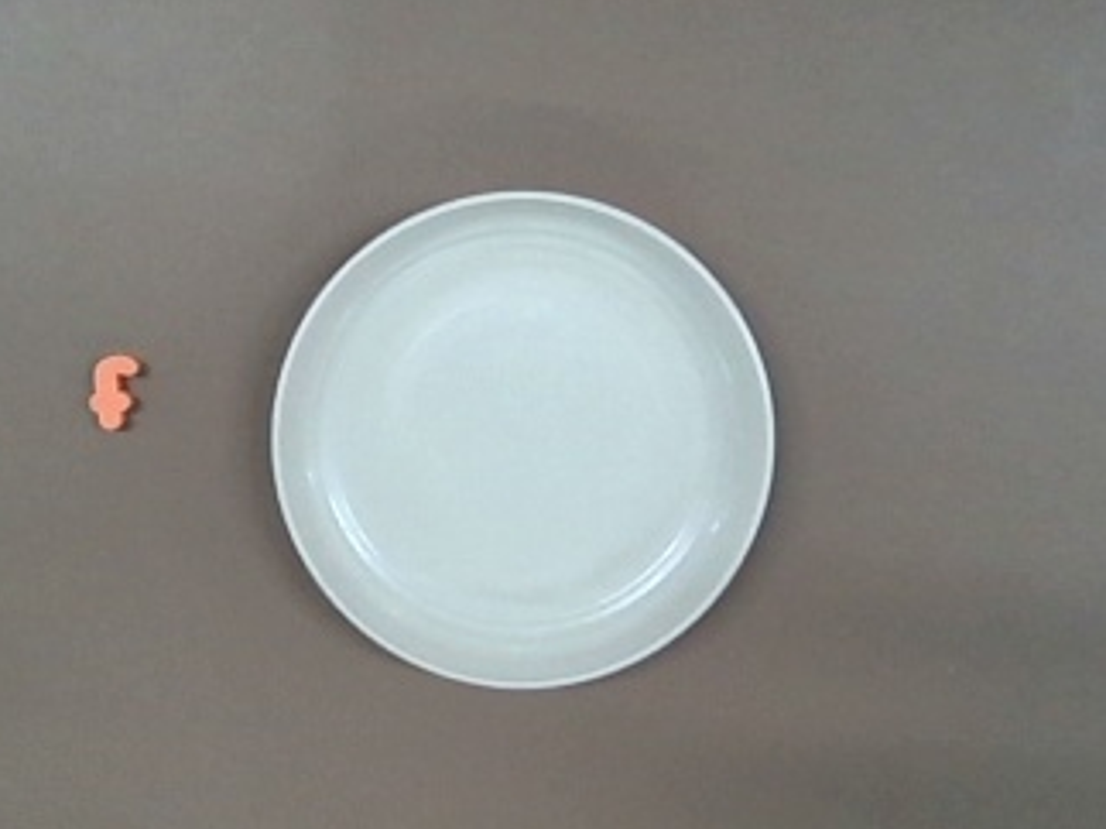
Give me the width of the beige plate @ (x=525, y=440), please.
Measured across, the beige plate @ (x=525, y=440) comes to 19.9 centimetres.
